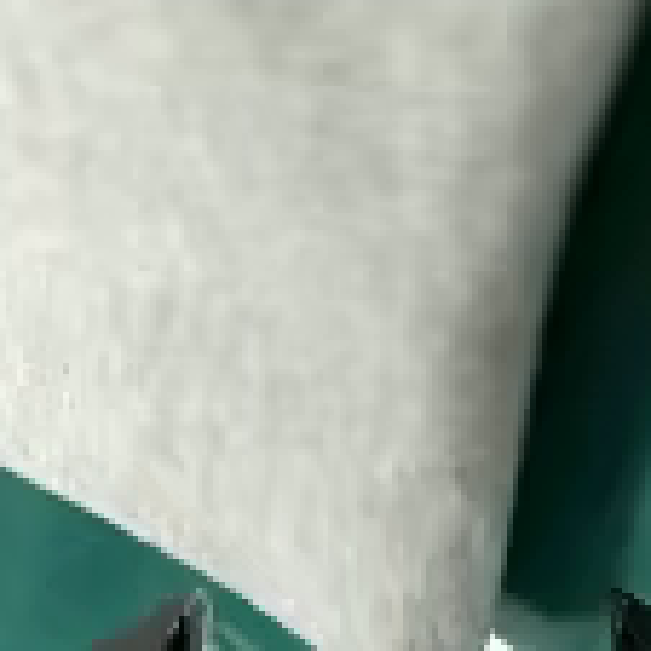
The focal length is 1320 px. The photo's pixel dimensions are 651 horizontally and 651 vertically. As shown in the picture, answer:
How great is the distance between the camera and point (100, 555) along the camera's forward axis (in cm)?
27.9

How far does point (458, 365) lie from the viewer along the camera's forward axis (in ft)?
0.61

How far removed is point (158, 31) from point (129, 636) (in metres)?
0.10

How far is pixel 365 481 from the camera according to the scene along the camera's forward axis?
8.05 inches

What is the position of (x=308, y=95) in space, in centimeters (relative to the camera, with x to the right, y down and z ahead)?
(-0.2, -3.2, 18.9)

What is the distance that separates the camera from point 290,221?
19.8cm

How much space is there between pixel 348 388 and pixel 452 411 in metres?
0.02

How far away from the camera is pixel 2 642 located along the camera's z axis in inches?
12.57

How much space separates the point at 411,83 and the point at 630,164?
0.100 ft

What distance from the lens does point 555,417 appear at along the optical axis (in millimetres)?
192

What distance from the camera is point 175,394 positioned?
228 millimetres

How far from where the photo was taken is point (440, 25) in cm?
17.1

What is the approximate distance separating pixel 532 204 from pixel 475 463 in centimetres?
4.0

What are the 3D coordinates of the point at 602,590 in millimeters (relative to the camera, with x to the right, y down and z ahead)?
(42, 40, 196)

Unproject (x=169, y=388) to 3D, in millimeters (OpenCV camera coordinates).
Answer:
(-27, 11, 228)

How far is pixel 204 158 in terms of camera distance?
206mm

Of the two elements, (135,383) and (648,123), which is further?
(135,383)

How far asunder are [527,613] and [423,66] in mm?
88

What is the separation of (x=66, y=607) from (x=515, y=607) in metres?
0.13
